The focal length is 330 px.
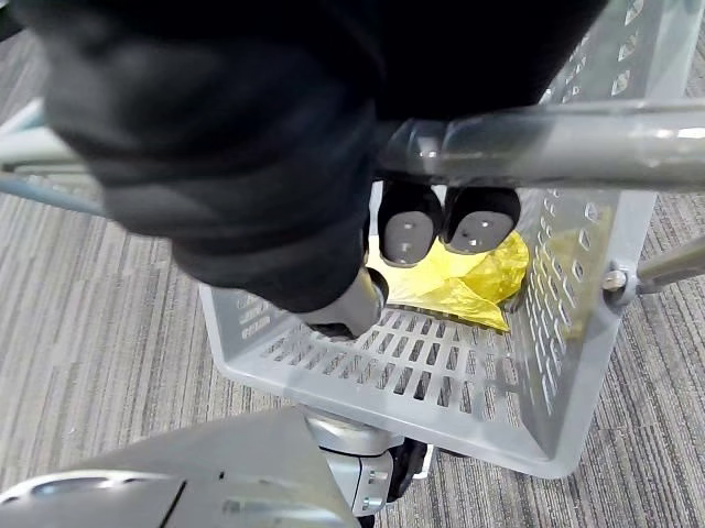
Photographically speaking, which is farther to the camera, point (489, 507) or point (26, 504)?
point (489, 507)

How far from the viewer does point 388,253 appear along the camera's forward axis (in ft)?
0.35

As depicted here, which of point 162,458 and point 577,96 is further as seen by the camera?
point 577,96

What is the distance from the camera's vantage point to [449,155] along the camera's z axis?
0.237ft

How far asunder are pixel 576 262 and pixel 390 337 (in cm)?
17.6

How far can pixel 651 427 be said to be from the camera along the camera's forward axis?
49.2 cm

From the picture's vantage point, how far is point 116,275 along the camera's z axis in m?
0.93

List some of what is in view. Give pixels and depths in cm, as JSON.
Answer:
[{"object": "basket", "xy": [441, 378], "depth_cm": 26.5}]

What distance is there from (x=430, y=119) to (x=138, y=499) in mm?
135

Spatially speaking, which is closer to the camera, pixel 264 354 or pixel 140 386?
pixel 264 354

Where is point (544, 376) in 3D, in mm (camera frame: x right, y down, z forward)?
(130, 65, 216)

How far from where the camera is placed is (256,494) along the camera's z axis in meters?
0.11

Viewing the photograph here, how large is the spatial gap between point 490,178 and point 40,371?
1167mm

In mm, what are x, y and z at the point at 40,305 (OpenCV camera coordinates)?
(-872, 81, 949)

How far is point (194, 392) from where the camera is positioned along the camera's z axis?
72.6 cm

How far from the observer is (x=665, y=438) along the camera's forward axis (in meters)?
0.48

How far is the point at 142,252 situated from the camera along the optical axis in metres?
0.94

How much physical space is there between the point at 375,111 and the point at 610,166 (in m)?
0.04
